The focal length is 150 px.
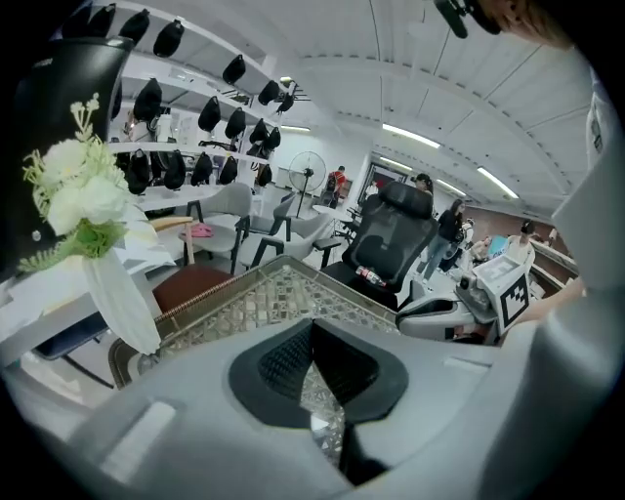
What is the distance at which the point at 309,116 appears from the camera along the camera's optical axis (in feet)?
12.313

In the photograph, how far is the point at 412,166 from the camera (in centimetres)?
389.7

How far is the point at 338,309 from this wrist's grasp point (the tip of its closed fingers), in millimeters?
366

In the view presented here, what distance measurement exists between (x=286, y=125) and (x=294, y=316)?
20.240ft

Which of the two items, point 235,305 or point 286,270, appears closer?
point 235,305

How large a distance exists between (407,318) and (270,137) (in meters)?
1.788

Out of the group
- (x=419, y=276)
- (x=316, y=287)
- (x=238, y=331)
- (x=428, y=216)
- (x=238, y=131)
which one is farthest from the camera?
(x=419, y=276)

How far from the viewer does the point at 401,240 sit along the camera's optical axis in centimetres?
88.2

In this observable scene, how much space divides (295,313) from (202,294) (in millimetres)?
247

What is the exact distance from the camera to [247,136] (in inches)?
61.90

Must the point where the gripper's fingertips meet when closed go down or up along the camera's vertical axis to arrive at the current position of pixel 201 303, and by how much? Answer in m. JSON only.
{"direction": "down", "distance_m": 0.083}

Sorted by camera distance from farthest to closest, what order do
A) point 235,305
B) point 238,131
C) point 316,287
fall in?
point 238,131 → point 316,287 → point 235,305

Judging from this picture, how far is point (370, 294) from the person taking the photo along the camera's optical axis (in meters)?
0.840

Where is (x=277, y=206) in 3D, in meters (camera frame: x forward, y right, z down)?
(1.151, -0.268, -0.322)

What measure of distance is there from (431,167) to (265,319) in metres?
5.959

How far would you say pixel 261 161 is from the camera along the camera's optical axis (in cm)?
141.2

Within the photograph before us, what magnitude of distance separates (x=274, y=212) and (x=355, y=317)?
993 millimetres

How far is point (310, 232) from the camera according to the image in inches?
42.11

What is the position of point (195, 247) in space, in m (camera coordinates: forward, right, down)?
(1.213, -1.116, 0.013)

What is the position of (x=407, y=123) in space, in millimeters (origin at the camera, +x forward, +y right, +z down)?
(2346, 2163, -2751)

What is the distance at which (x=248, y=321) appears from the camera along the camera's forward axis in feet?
1.034

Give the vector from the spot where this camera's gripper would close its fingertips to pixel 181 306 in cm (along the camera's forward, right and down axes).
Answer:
(14.5, -30.2, 8.3)

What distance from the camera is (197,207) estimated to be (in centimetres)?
98.7

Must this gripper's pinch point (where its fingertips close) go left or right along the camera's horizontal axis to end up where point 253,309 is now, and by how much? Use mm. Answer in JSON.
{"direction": "left", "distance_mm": 157}

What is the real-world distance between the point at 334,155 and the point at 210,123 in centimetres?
449.7

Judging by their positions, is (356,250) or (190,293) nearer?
(190,293)

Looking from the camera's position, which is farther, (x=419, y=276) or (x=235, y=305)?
(x=419, y=276)
